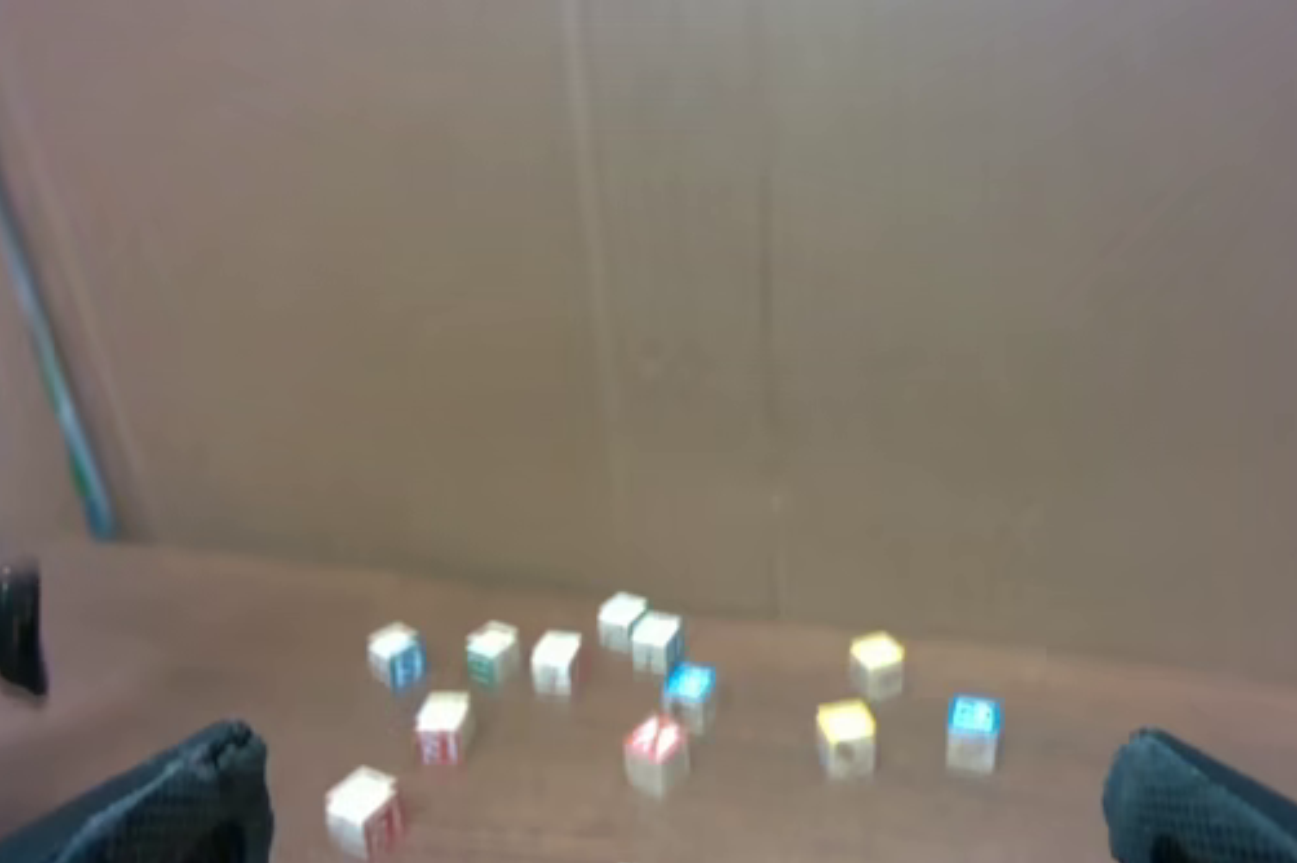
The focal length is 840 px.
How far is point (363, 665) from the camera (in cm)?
68.1
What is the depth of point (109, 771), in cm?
57.1
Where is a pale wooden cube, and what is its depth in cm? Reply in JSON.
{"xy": [846, 719], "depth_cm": 53.2}
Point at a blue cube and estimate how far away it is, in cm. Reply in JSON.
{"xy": [977, 711], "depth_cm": 52.8}
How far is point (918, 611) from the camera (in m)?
0.669
